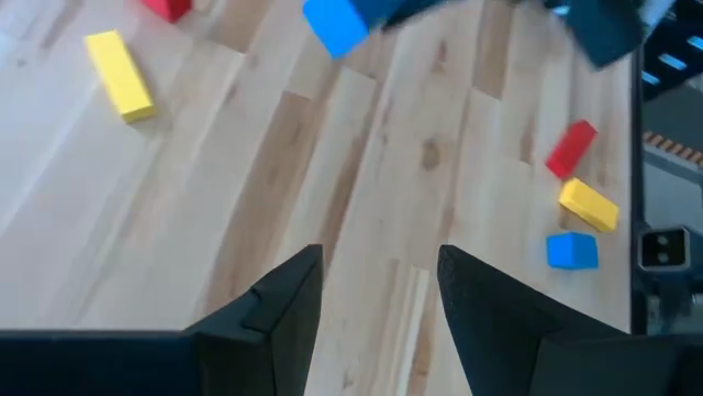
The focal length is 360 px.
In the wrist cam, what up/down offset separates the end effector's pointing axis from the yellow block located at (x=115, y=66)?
6.1 centimetres up.
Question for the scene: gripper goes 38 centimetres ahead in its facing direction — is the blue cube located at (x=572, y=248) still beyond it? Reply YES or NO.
NO.
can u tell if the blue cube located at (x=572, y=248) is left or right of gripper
Right.
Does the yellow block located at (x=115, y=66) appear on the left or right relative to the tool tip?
Left.
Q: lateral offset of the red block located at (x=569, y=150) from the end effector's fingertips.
22.8 centimetres right.
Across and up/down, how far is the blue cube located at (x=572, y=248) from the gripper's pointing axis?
19.6 centimetres right, 9.9 centimetres down.
